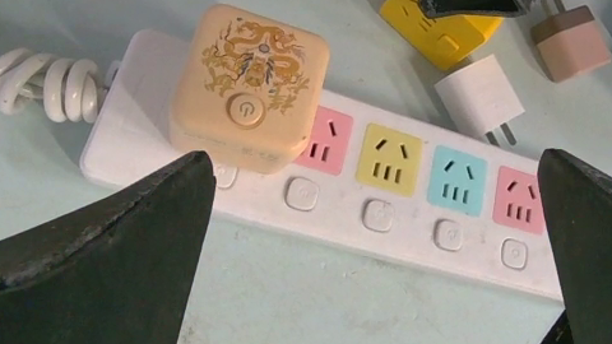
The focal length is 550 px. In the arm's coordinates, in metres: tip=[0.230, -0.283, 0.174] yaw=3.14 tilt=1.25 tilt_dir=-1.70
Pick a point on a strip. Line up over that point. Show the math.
Strip: at (402, 172)
Going straight down, the gripper lands at: (285, 220)
Gap right in the picture: about 0.062 m
Gap up in the picture: about 0.028 m
Picture right, in the arm's axes = (cos(yaw), sin(yaw)) = (cos(3.14), sin(3.14)) = (-1.000, 0.002)
Picture up, in the arm's axes = (-sin(yaw), cos(yaw)) = (-0.002, -1.000)
Move = gap right * picture right + gap up * picture up = 0.062 * (-1.000, 0.002) + 0.028 * (-0.002, -1.000) = (-0.062, -0.028) m
New position = tip + move = (0.230, -0.283) + (-0.062, -0.028) = (0.168, -0.311) m
Length of the move = sqrt((-0.062)^2 + (-0.028)^2) = 0.068 m
Lined up before moving (within 0.02 m)? 0.068 >= 0.02, so no
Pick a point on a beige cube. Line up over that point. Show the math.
Beige cube: at (249, 89)
Going straight down, the gripper lands at: (285, 220)
Gap right in the picture: about -0.028 m
Gap up in the picture: about 0.044 m
Picture right, in the arm's axes = (cos(yaw), sin(yaw)) = (cos(3.14), sin(3.14)) = (-1.000, 0.002)
Picture up, in the arm's axes = (-sin(yaw), cos(yaw)) = (-0.002, -1.000)
Move = gap right * picture right + gap up * picture up = -0.028 * (-1.000, 0.002) + 0.044 * (-0.002, -1.000) = (0.028, -0.044) m
New position = tip + move = (0.230, -0.283) + (0.028, -0.044) = (0.258, -0.327) m
Length of the move = sqrt(0.028^2 + (-0.044)^2) = 0.052 m
Lined up before moving (within 0.02 m)? 0.052 >= 0.02, so no
